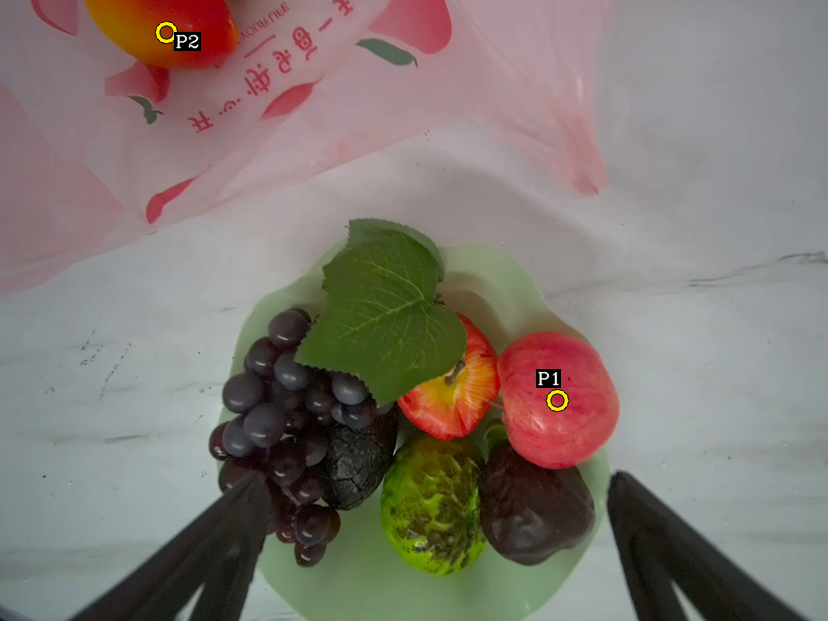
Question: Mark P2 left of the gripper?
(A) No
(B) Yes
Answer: B

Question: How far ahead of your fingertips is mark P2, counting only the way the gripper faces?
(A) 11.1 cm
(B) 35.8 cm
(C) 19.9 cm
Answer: C

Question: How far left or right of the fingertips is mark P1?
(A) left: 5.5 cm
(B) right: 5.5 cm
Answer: B

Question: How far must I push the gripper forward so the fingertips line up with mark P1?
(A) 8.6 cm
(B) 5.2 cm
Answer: B

